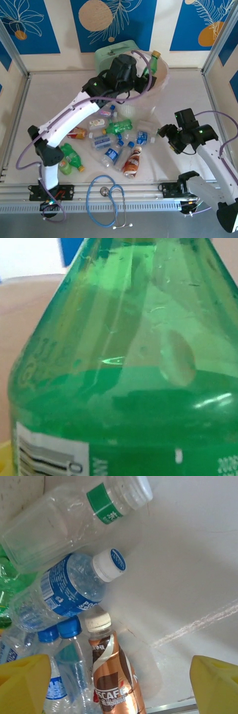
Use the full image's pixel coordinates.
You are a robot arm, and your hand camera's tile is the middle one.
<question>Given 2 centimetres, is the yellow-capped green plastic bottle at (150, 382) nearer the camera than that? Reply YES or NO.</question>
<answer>NO</answer>
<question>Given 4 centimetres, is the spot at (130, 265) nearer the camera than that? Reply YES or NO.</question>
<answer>NO</answer>
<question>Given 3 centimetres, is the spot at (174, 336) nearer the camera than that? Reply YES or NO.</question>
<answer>NO</answer>
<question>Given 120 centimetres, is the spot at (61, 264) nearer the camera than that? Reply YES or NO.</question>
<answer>YES</answer>
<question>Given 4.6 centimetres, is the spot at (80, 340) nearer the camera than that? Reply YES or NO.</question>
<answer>NO</answer>
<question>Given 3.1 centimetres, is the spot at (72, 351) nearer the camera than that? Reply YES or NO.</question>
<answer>NO</answer>
